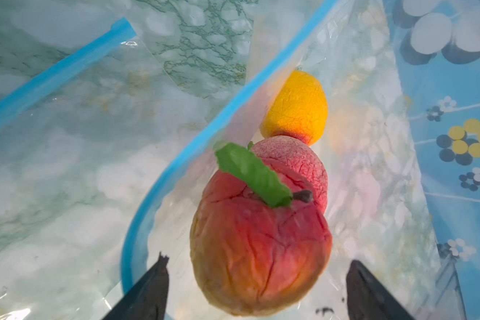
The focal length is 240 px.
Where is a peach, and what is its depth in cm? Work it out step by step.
Location: (260, 249)
Opposite edges: (190, 230), (320, 273)
Size in pixels = √((320 - 190)² + (273 - 230)²) = 137 px
Physical size ≈ 6.1 cm
Depth = focal length · physical size / size in pixels = 240 · 6.1 / 137 = 10.7 cm
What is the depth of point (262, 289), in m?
0.096
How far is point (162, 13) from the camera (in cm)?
24.1
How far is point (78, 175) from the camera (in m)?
0.186
